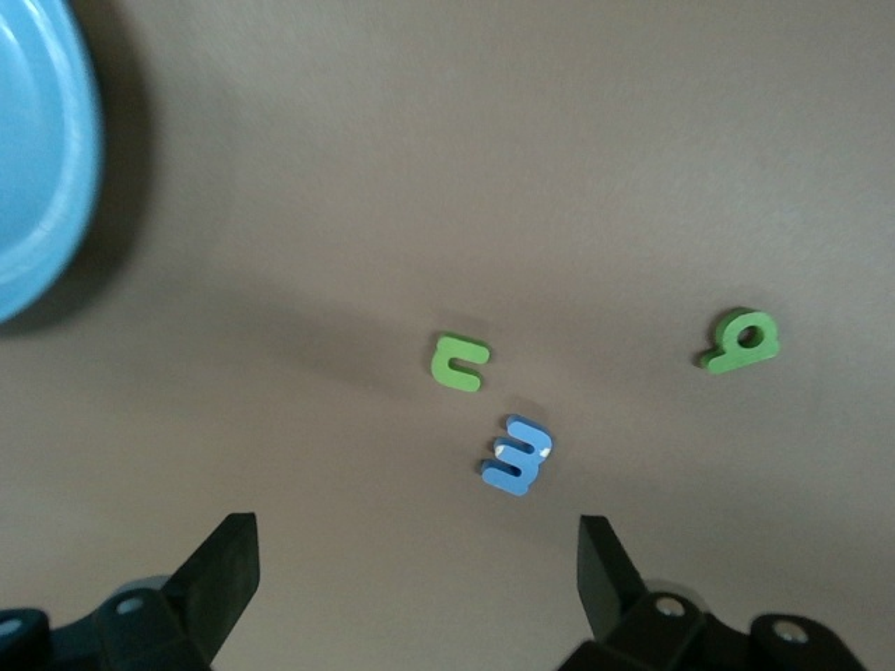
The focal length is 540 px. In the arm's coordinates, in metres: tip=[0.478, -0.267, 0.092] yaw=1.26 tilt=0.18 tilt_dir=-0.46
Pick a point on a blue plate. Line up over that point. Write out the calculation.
Blue plate: pixel (51, 139)
Spot straight below the gripper: (435, 414)
Offset right in the picture ≈ -0.157 m
Offset up in the picture ≈ 0.128 m
Picture right, in the arm's axes = (cos(yaw), sin(yaw)) = (cos(1.26), sin(1.26)) = (0.306, 0.952)
Picture up, in the arm's axes = (-sin(yaw), cos(yaw)) = (-0.952, 0.306)
Move = offset right × picture right + offset up × picture up = -0.157 × (0.306, 0.952) + 0.128 × (-0.952, 0.306) = (-0.170, -0.110) m
New position = tip + move = (0.478, -0.267) + (-0.170, -0.110) = (0.308, -0.377) m
Distance to move = √((-0.170)² + (-0.110)²) = 0.202 m
Lined up before moving (within 0.02 m)? 0.202 ≥ 0.02, so no
